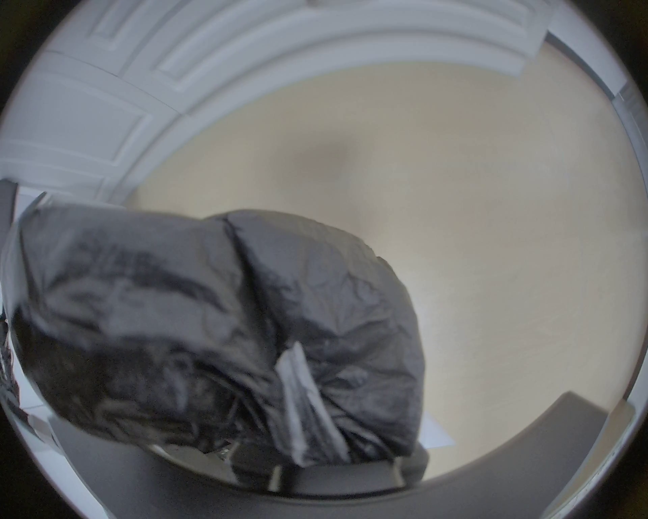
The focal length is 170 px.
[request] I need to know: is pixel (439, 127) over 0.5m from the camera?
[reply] no
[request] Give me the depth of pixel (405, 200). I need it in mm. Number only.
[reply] 226
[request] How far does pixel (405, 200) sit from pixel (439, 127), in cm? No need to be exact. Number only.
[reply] 15
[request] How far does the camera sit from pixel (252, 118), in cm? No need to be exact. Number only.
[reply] 29
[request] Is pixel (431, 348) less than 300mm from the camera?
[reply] yes
